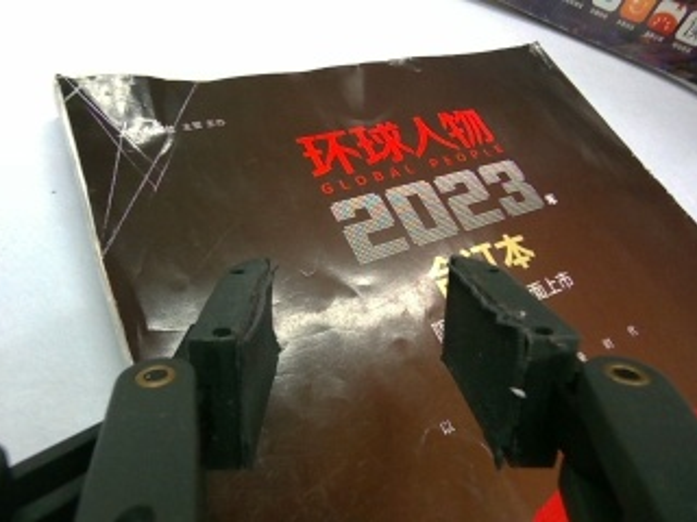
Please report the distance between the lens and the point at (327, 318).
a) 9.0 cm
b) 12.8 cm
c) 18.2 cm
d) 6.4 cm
b
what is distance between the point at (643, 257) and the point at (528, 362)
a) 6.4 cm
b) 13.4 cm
b
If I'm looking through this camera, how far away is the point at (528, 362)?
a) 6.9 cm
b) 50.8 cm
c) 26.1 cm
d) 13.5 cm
a
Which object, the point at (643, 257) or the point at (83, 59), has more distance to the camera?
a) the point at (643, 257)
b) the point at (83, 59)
a
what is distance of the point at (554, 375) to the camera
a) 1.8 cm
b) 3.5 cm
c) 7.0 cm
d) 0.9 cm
c
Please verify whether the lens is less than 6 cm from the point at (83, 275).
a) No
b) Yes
a
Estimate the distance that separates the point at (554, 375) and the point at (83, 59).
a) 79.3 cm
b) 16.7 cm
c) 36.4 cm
b
